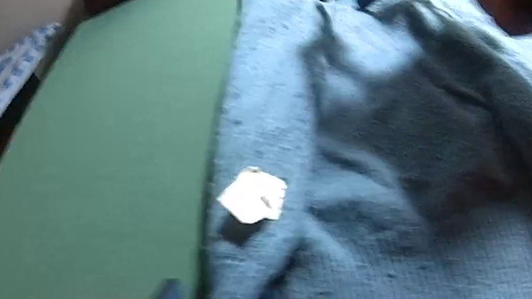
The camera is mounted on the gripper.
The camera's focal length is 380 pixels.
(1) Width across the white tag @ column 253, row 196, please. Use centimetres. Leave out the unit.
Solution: 3.0
